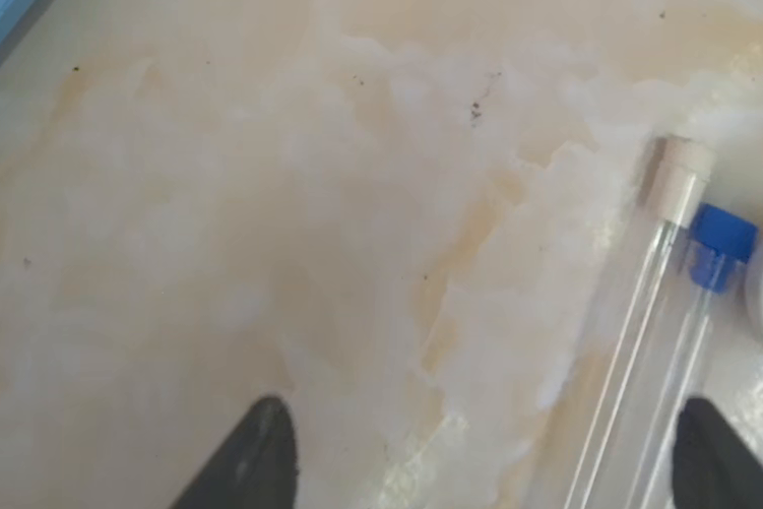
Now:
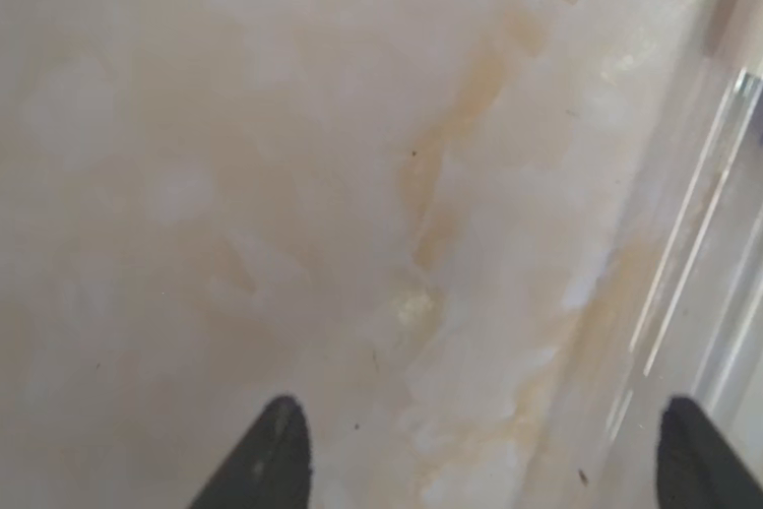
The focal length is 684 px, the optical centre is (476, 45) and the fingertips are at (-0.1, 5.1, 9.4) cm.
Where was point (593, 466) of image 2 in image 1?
out of view
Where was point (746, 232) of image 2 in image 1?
[672, 345]
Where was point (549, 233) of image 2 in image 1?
[527, 344]
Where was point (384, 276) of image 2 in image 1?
[398, 379]
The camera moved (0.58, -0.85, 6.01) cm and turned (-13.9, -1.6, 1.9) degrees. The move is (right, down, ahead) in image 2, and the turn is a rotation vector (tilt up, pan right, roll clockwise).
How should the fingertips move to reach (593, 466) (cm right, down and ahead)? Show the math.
Match in image 1: out of view, so can't triangulate
Estimated depth ≈ 15.4 cm
Right of the camera ≈ 2.7 cm
Down from the camera ≈ 8.9 cm
Offset = (right, down, depth) − fingertips = (2.7, 8.9, 15.4) − (-0.1, 5.1, 9.4) = (2.8, 3.8, 6.0) cm
Between the fingers? no
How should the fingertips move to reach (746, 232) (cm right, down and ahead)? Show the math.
Match in image 1: (672, 345)
Lens distortion: small, but non-square pixels can throw off triangulation
Estimated depth ≈ 14.7 cm
Right of the camera ≈ 5.8 cm
Down from the camera ≈ 3.8 cm
Offset = (right, down, depth) − fingertips = (5.8, 3.8, 14.7) − (-0.1, 5.1, 9.4) = (5.9, -1.3, 5.3) cm
Between the fingers? no
